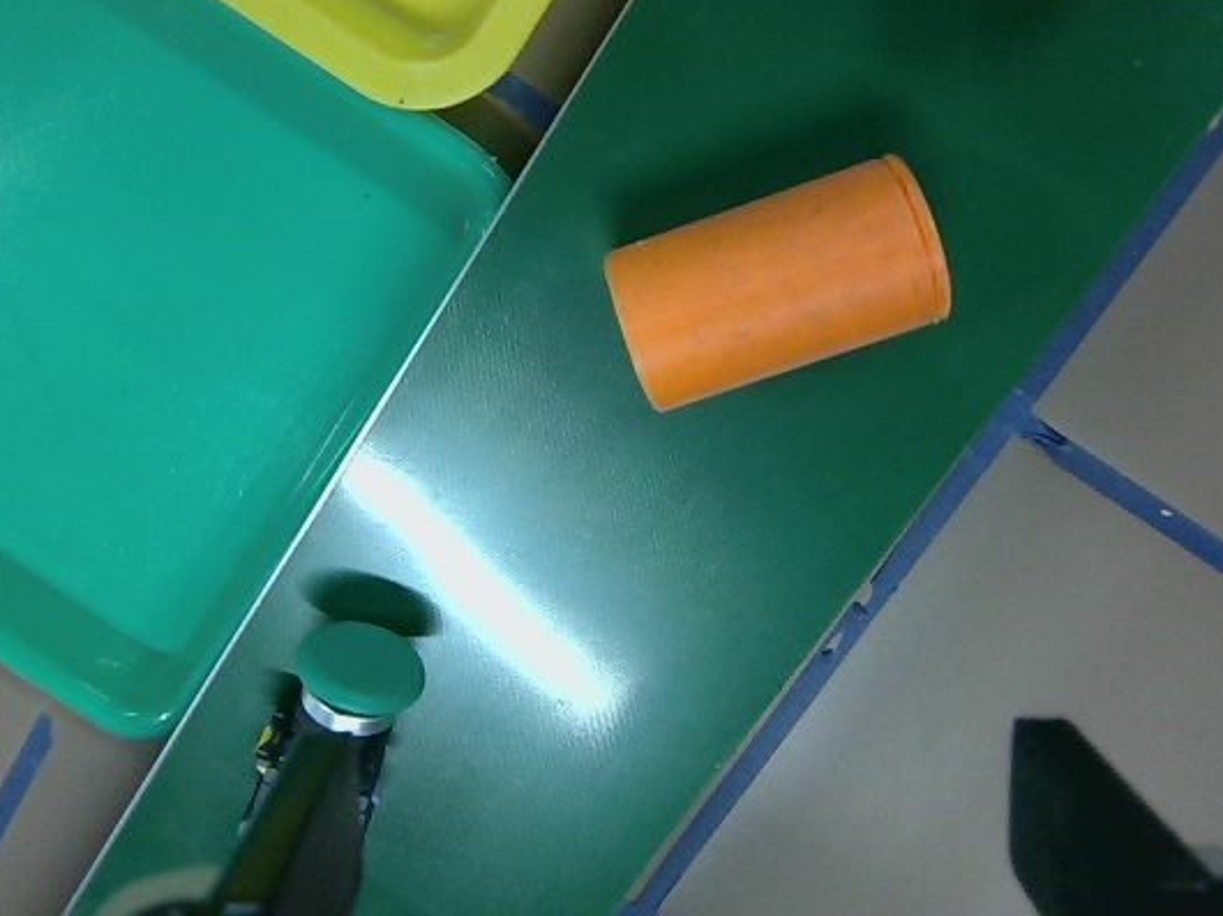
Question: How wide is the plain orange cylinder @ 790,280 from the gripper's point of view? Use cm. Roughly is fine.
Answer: 4 cm

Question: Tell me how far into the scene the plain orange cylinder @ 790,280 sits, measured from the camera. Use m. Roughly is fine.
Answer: 0.26 m

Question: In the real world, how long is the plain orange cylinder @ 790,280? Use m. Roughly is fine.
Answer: 0.08 m

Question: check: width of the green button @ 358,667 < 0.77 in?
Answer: no

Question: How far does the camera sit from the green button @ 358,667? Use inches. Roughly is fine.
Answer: 13 in

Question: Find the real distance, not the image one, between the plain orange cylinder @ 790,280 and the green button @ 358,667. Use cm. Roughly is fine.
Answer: 17 cm

